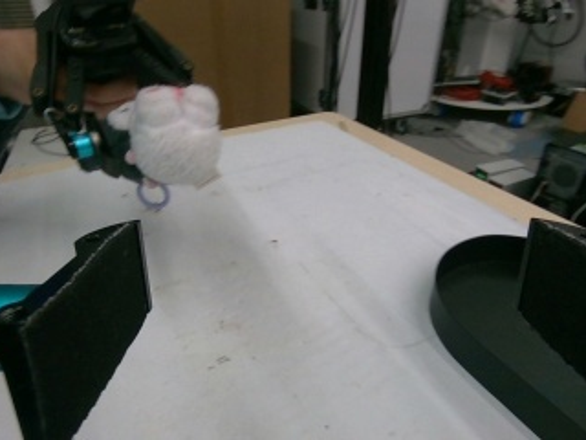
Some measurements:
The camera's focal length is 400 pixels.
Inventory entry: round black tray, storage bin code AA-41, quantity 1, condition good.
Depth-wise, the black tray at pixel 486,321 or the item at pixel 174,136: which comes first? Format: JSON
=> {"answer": "item at pixel 174,136"}
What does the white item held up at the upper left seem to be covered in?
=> Soft, fuzzy plush fabric
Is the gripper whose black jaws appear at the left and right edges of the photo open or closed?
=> The gripper is open, with its jaws wide apart.
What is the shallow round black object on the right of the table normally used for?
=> Holding or carrying items
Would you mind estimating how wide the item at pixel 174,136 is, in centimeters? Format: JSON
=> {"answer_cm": 4.7}
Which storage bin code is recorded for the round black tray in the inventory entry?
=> The recorded storage bin code is AA-41.
